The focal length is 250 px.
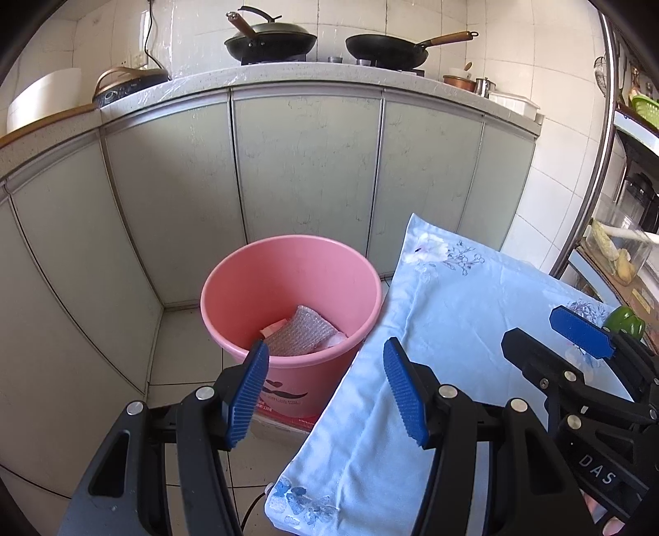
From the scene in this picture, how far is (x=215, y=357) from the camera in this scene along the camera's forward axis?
72.4 cm

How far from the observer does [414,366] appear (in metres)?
0.093

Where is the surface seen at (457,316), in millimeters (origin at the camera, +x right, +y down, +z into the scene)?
(161, 46, 283)

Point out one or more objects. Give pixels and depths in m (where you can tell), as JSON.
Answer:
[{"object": "metal shelf rack", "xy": [593, 186]}, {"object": "pink bucket", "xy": [288, 285], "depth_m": 0.430}]

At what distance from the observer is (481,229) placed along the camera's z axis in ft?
3.096

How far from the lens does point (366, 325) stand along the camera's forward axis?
25.3cm

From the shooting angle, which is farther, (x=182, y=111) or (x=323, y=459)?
(x=182, y=111)

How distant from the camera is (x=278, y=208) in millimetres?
692

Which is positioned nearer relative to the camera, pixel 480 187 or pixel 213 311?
pixel 213 311

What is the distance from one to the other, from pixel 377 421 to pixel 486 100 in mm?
921

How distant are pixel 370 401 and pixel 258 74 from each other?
64.8cm

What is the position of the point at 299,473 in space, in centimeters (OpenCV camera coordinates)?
(-2.1, 14.6, 14.9)

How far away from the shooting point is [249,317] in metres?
0.397

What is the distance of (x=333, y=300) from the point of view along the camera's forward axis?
418 millimetres

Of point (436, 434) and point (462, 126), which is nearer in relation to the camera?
point (436, 434)

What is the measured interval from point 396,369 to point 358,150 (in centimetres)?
66.2

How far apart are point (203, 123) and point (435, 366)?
67.3cm

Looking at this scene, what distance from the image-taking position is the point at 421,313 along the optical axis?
0.283 meters
